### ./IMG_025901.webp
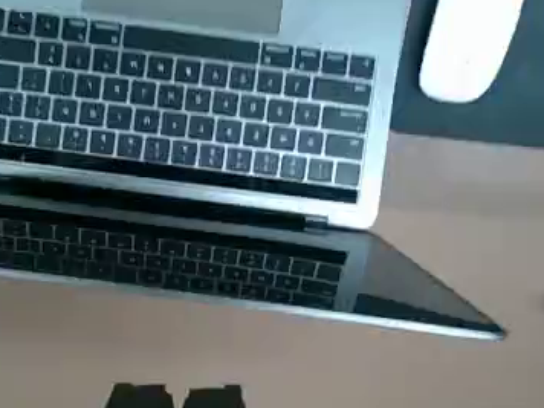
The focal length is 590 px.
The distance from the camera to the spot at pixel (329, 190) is 16 inches.
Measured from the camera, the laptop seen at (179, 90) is 16 inches away.
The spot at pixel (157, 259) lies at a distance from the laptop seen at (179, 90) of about 7 inches.
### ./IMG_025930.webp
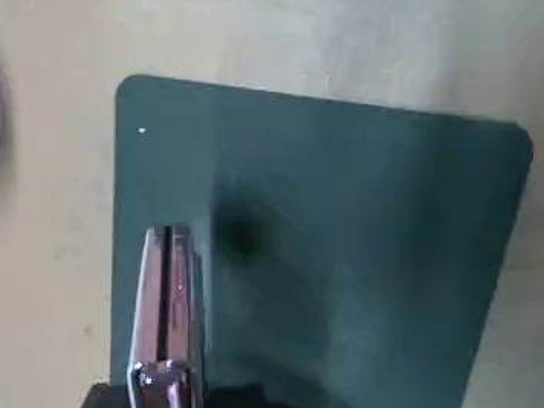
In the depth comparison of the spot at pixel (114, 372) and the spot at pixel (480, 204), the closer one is the spot at pixel (480, 204).
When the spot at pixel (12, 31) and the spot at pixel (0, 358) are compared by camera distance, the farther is the spot at pixel (0, 358).
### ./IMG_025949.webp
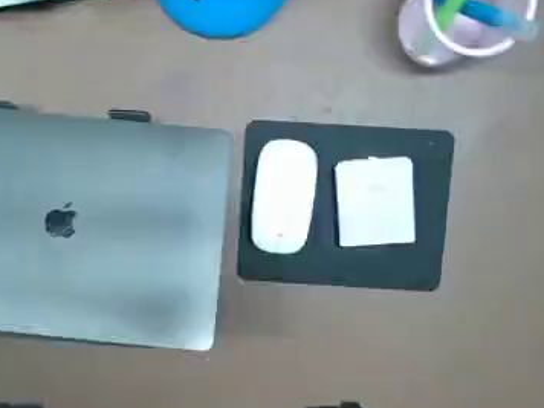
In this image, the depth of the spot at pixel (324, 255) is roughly 24 inches.
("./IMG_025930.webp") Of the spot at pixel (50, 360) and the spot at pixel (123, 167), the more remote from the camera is the spot at pixel (50, 360).
